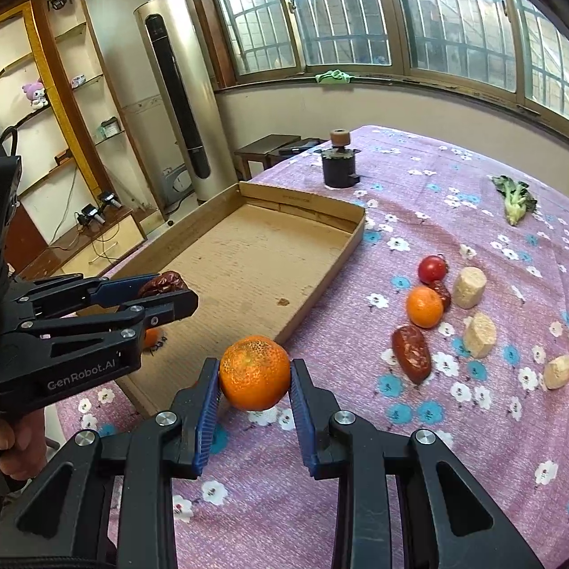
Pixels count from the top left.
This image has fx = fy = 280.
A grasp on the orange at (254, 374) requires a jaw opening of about 2.9 centimetres.
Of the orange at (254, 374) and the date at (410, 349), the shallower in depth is the orange.
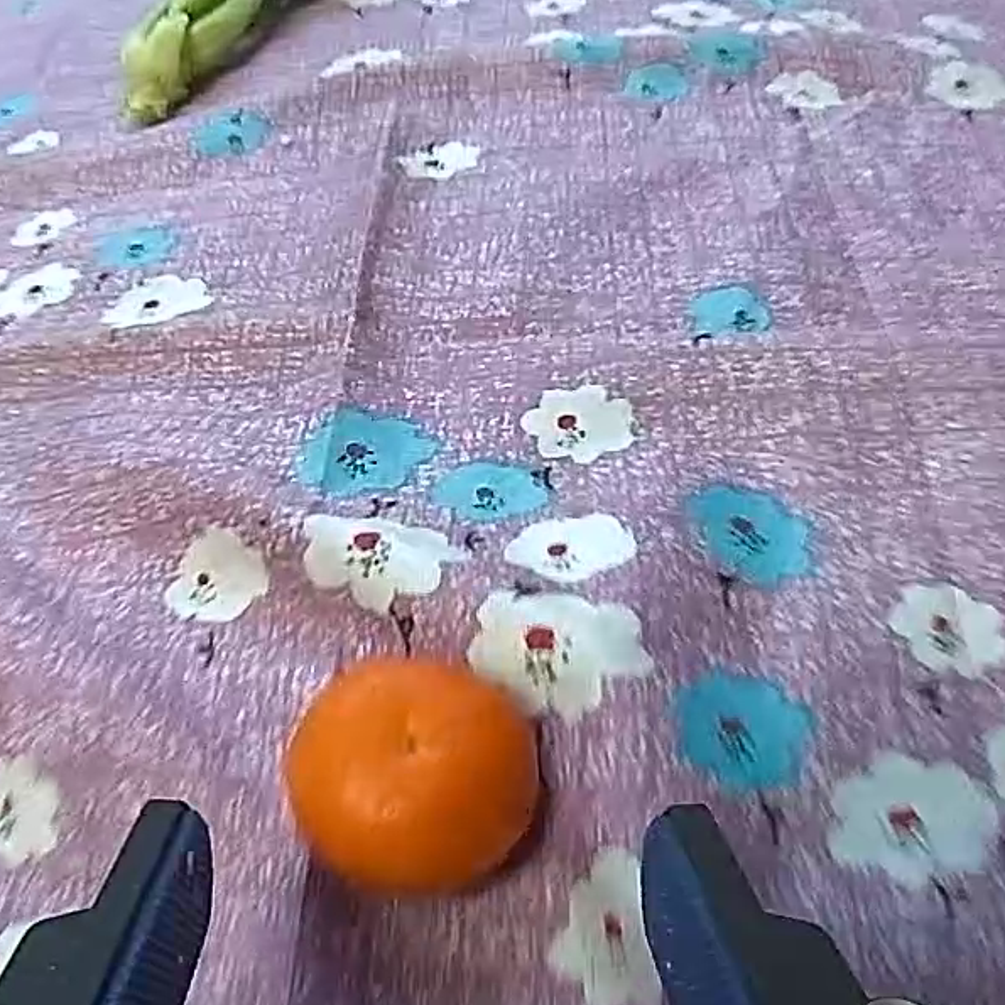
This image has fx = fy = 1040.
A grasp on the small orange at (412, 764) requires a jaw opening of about 3.4 centimetres.
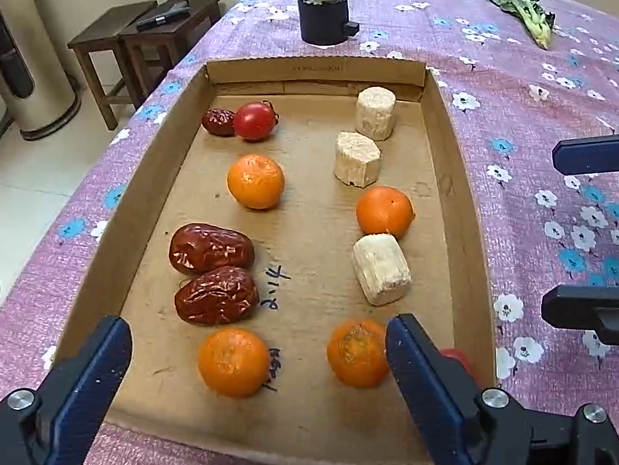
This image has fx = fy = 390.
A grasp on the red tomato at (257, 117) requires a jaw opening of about 3.4 centimetres.
